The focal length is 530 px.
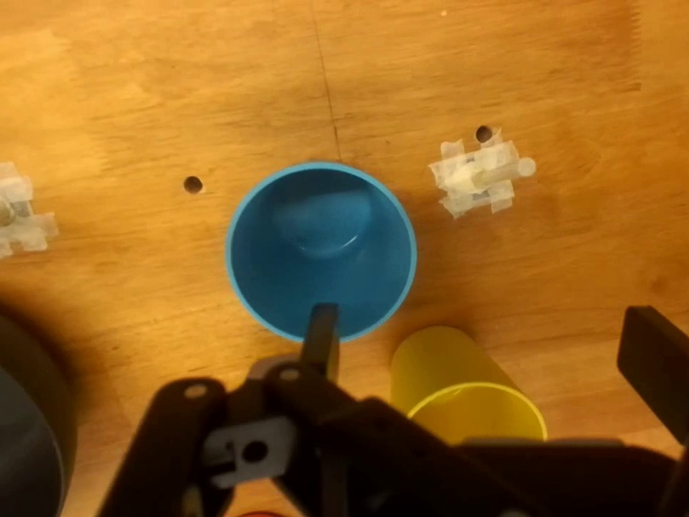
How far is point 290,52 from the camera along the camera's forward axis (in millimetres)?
268

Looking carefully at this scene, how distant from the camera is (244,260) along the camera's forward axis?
23.1 centimetres

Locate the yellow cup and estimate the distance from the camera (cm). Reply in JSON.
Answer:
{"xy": [435, 358], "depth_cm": 27.0}

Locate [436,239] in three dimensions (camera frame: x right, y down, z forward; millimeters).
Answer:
(54, -11, 303)

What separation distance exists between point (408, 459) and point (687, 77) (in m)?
0.296

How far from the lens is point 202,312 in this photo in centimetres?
31.2

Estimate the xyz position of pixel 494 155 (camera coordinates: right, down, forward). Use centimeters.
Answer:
(8.3, -5.7, 28.7)

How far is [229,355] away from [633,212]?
25.6cm

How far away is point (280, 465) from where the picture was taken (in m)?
0.117

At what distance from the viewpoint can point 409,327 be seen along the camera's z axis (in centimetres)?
32.1

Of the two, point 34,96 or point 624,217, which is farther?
point 624,217

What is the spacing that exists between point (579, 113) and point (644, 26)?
0.054 meters

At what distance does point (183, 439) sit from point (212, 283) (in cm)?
21.7

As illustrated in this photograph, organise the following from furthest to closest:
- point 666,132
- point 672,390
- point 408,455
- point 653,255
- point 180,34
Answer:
point 653,255 → point 666,132 → point 180,34 → point 672,390 → point 408,455

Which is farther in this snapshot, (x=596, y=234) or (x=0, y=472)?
(x=0, y=472)

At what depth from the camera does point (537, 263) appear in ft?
1.018

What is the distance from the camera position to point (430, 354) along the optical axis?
279 mm

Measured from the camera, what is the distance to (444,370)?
0.254 metres
